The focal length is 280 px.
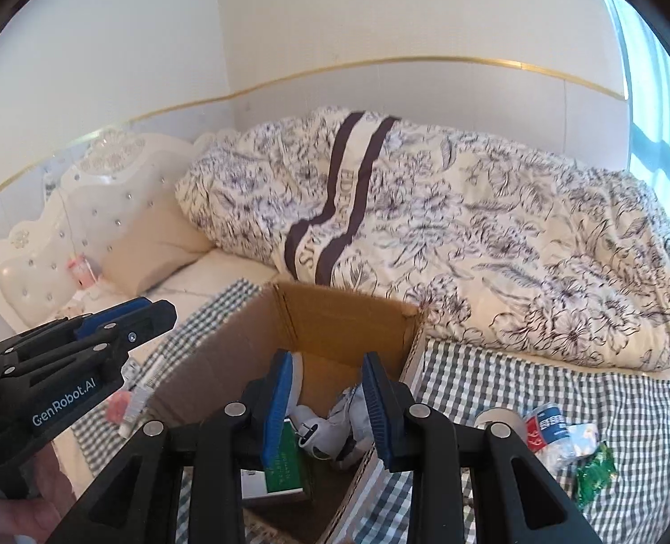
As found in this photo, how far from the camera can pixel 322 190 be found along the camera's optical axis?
75.3cm

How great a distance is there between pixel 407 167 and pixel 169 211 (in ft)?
2.59

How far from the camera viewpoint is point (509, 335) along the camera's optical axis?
0.37 meters

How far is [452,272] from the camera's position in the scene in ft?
1.51

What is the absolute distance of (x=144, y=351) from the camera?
1.561ft

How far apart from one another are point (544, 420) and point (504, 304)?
19.9cm

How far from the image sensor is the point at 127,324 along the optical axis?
0.355ft

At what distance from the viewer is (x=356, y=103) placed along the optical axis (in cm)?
107.8

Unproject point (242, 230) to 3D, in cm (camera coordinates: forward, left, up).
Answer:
(65.0, 22.6, 10.4)

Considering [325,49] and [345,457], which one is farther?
[325,49]

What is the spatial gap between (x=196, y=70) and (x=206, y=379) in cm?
166.6

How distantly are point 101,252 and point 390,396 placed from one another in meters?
1.23

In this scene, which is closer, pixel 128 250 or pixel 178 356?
pixel 178 356

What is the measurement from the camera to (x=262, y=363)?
38.3 centimetres

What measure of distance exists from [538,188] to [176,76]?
167.6cm

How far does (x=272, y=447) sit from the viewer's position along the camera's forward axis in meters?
0.07

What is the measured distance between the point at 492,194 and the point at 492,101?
59.1cm

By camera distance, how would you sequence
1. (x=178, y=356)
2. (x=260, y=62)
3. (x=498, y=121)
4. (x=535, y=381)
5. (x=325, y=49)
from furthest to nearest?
(x=260, y=62)
(x=325, y=49)
(x=498, y=121)
(x=178, y=356)
(x=535, y=381)

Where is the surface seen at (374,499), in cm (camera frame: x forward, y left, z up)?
(23.5, -4.8, -26.1)

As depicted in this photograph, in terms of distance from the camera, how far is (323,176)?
0.75m

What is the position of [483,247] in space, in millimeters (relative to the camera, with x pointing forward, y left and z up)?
(492, -295, 51)

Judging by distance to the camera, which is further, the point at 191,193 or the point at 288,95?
the point at 288,95

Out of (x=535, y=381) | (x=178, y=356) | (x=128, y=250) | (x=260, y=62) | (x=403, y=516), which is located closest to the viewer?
(x=403, y=516)
